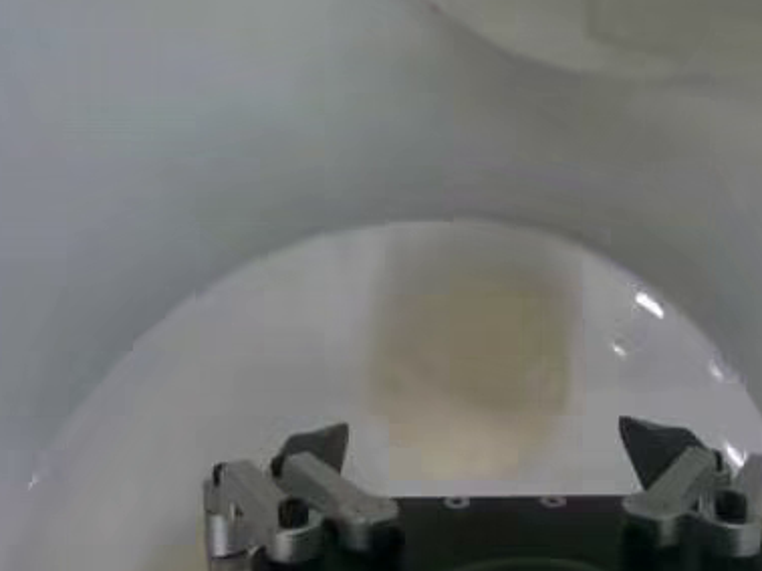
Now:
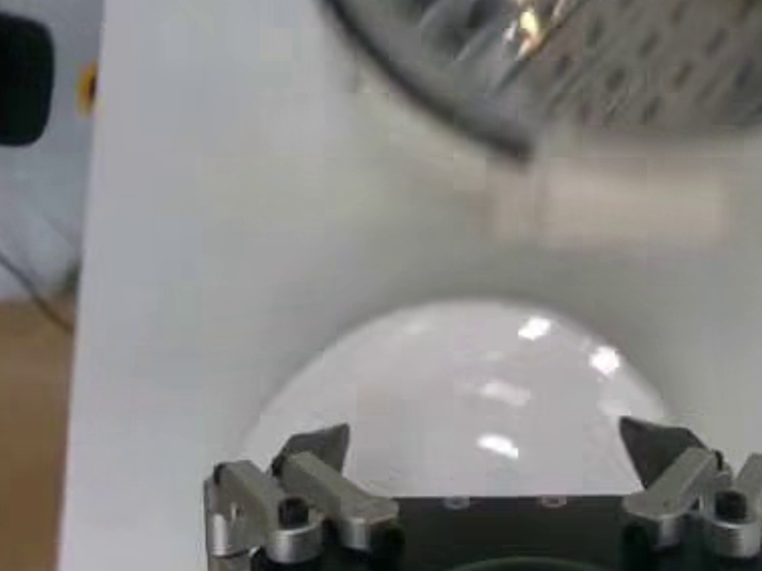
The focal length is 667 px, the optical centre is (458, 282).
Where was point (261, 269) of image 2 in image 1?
[125, 132]
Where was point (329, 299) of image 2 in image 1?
[241, 198]
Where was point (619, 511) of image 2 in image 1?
on the gripper
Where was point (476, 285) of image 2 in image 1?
[489, 204]
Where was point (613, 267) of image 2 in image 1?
[700, 201]
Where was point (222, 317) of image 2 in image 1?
[47, 208]
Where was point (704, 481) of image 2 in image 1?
on the gripper
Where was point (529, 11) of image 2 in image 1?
out of view
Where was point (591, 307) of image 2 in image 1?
[662, 260]
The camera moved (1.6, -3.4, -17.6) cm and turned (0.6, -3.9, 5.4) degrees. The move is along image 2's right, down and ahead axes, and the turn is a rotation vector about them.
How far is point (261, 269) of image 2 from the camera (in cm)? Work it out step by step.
In image 1: (125, 132)
Lens distortion: small
Corrected for the turn = (125, 132) rotated by (-0.6, 3.9, -5.4) degrees = (169, 173)
Parallax in y = 173 - 269 = -96 px
Pixels from centre = 173 - 282 = -109 px
Depth = (focal length * move down - pixels from centre * move ahead) / parallax = (667 * (-3.4) - (-109) * (-17.6)) / (-96) = (-2267.8 - 1918.4) / (-96) = -4186.2 / (-96) = 43.6 cm
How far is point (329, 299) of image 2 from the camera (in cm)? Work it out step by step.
In image 1: (241, 198)
Lens distortion: small
Corrected for the turn = (241, 198) rotated by (-0.6, 3.9, -5.4) degrees = (284, 225)
Parallax in y = 225 - 299 = -74 px
Pixels from centre = 225 - 282 = -57 px
Depth = (focal length * move down - pixels from centre * move ahead) / parallax = (667 * (-3.4) - (-57) * (-17.6)) / (-74) = (-2267.8 - 1003.2) / (-74) = -3271 / (-74) = 44.2 cm
